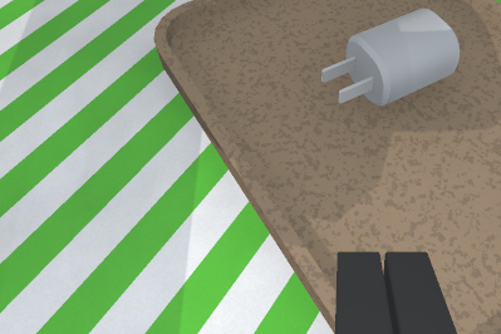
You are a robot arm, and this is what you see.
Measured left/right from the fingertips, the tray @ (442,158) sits 3 cm to the right.
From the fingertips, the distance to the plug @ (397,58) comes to 11 cm.
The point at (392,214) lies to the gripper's right.
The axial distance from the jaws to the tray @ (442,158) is 9 cm.
